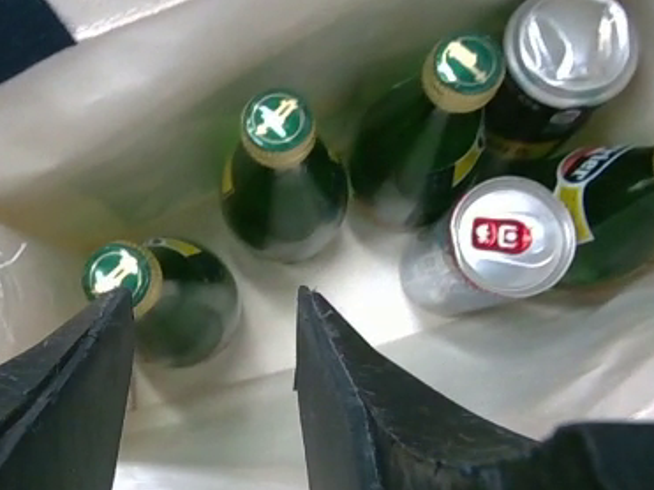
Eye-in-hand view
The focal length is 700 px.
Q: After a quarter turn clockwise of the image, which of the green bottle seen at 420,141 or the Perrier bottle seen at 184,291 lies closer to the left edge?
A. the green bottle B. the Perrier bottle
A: B
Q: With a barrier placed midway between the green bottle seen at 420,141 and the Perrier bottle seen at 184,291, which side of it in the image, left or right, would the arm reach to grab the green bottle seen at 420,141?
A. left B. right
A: B
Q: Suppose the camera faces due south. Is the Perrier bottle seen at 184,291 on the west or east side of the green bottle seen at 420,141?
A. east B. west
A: A
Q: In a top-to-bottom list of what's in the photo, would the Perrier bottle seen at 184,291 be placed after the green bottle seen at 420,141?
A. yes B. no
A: A
